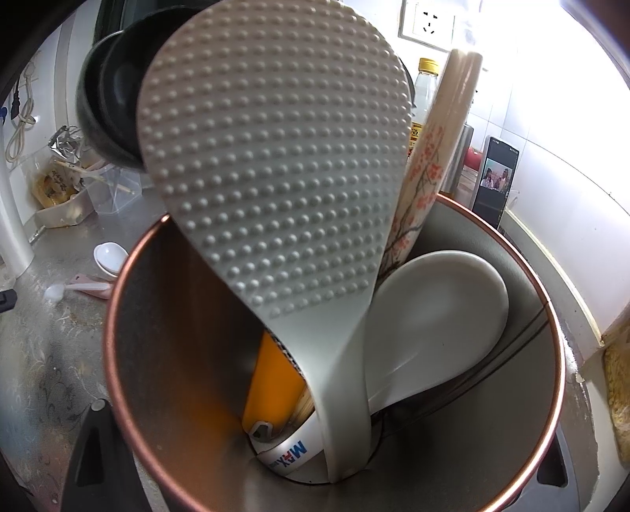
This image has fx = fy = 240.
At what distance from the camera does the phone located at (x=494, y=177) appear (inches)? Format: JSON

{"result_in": 11.6}

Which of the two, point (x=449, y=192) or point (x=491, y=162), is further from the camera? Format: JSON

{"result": "point (x=449, y=192)"}

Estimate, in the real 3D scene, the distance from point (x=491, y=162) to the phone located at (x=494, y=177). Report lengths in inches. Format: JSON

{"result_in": 1.1}

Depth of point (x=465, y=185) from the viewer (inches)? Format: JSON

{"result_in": 13.6}

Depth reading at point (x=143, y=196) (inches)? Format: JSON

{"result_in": 14.1}

